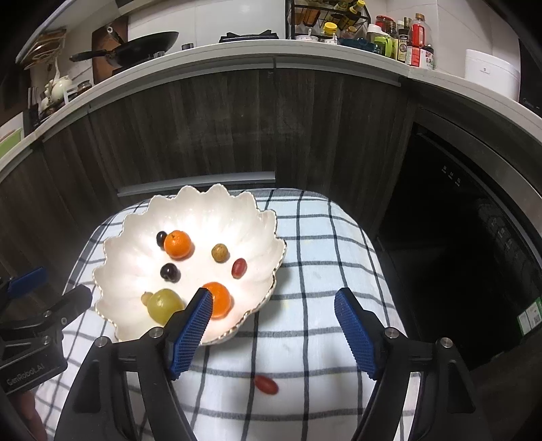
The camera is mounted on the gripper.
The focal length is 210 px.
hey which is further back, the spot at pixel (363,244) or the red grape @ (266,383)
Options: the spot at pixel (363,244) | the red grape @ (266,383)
the spot at pixel (363,244)
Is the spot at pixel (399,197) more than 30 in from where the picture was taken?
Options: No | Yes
No
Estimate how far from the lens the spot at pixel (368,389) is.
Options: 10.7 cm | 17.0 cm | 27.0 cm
17.0 cm
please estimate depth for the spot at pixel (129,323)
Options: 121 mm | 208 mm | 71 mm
208 mm
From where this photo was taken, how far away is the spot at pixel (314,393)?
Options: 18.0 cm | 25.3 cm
18.0 cm
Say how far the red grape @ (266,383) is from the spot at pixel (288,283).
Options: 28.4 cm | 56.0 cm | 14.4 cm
14.4 cm
